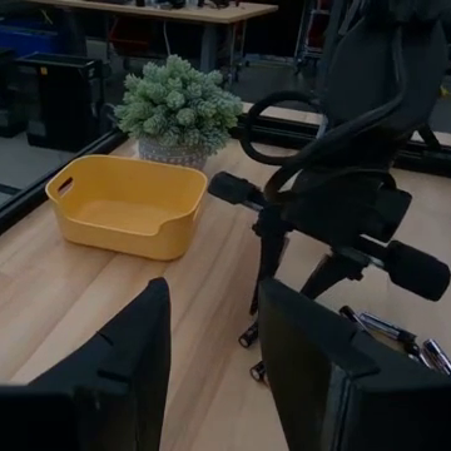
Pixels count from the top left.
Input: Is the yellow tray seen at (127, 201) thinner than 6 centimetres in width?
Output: No
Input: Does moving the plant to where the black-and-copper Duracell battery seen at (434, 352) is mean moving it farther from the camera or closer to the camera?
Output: closer
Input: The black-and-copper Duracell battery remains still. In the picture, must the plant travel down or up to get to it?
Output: down
